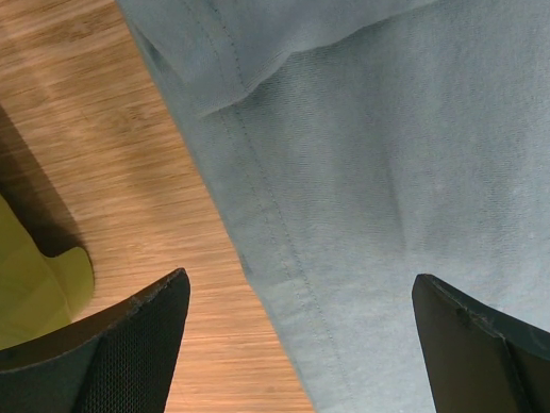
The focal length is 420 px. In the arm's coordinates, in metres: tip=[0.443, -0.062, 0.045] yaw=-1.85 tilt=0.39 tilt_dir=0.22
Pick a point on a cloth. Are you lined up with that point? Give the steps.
Cloth: at (387, 128)
Going straight down, the gripper lands at: (318, 237)
Offset right in the picture ≈ 0.024 m
Offset up in the picture ≈ 0.048 m
Picture right, in the arm's axes = (cos(yaw), sin(yaw)) = (cos(-1.85), sin(-1.85)) = (-0.276, -0.961)
Picture up, in the arm's axes = (-sin(yaw), cos(yaw)) = (0.961, -0.276)
Move = offset right × picture right + offset up × picture up = 0.024 × (-0.276, -0.961) + 0.048 × (0.961, -0.276) = (0.040, -0.036) m
Target = tip + move = (0.443, -0.062) + (0.040, -0.036) = (0.483, -0.098) m
Length of the move = √(0.040² + (-0.036)²) = 0.054 m
Lined up (within 0.02 m)? 0.054 ≥ 0.02, so no
